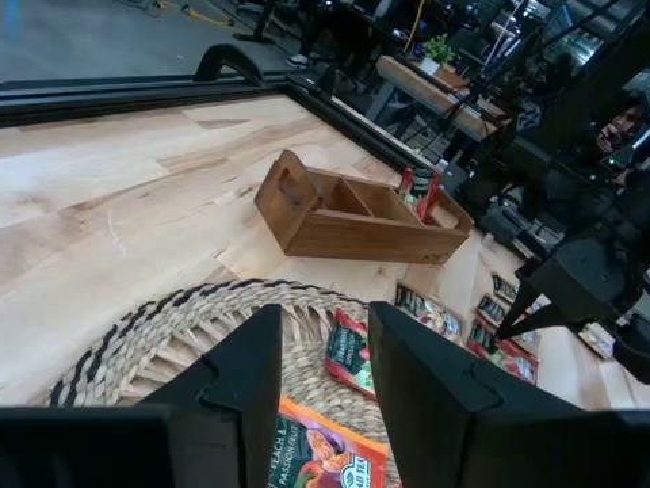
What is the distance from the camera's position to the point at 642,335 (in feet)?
1.211

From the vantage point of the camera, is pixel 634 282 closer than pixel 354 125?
Yes

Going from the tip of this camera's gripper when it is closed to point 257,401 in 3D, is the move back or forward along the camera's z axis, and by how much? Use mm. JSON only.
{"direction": "back", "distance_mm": 42}

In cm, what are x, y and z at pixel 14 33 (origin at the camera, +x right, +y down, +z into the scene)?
(-166.1, -112.8, 220.4)

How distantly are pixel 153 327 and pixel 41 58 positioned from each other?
2.557 m

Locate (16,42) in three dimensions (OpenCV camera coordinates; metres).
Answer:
(-1.603, -1.048, 2.146)

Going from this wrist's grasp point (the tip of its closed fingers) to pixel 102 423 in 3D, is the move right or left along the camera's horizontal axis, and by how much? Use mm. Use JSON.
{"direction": "left", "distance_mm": 19}

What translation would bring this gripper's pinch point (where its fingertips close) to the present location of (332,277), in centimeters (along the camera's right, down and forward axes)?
(0.5, 1.0, 28.7)

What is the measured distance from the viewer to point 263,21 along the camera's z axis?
185.55 inches

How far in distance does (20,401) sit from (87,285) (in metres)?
0.081

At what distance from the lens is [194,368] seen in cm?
6.9

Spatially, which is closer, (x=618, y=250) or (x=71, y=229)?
(x=71, y=229)

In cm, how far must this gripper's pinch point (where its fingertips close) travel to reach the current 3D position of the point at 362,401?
20.0

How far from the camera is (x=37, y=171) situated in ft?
0.983

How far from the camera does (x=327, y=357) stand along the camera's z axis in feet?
0.981

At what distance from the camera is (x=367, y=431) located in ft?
0.897

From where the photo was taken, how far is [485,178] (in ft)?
2.316

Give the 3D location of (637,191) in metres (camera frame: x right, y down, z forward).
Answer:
(0.241, -0.040, 0.359)

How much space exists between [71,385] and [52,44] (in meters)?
2.823

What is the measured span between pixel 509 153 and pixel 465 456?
65.5cm

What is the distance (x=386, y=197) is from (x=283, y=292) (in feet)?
0.713

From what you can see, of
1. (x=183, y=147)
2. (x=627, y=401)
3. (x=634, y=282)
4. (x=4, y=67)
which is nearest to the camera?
(x=634, y=282)

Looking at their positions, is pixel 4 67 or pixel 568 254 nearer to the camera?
pixel 568 254

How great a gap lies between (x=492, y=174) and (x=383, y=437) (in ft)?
1.733

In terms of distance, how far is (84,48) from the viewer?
2501 mm

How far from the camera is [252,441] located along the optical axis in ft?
0.216

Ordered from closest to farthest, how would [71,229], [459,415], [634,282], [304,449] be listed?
[459,415]
[304,449]
[71,229]
[634,282]
